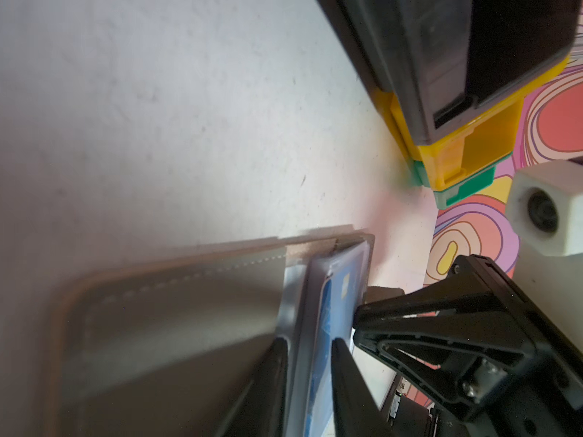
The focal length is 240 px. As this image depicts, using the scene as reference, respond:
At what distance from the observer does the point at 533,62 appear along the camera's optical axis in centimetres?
9.7

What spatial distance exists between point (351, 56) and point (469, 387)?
6.74 inches

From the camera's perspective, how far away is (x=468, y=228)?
24.97 inches

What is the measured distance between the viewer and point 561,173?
0.307ft

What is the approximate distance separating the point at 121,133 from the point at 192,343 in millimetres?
49

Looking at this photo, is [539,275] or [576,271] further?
[539,275]

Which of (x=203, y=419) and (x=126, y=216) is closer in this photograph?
(x=126, y=216)

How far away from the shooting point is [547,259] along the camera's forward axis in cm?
11.5

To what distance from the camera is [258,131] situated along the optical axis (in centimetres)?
6.5

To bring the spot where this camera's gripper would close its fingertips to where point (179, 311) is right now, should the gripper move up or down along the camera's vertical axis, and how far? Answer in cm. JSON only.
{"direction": "up", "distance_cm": 2.9}

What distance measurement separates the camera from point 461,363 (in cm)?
13.1

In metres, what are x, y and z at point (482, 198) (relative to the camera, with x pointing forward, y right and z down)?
(0.619, 0.516, -0.050)

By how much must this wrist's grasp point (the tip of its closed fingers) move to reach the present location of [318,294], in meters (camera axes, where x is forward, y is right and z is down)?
(0.003, 0.005, -0.021)

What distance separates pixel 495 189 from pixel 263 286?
0.763 meters

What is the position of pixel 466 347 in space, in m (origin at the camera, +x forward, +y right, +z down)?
(0.118, 0.089, 0.061)

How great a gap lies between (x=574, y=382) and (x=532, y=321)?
0.097 ft

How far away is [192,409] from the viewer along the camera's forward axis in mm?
69

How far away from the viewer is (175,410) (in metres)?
0.064

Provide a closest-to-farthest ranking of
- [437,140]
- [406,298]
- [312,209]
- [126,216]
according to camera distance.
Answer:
[126,216] < [312,209] < [437,140] < [406,298]

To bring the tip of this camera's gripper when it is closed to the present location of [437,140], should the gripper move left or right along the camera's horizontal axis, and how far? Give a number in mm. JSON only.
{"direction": "right", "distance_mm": 69}

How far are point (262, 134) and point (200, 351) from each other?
57 millimetres

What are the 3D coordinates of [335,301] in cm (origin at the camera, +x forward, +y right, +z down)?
(10.7, 2.0, 3.4)

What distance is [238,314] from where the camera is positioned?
0.250 ft

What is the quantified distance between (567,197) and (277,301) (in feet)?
0.381

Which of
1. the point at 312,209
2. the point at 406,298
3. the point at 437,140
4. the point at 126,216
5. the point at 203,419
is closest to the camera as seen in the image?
the point at 126,216

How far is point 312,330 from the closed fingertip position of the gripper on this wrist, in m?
0.009
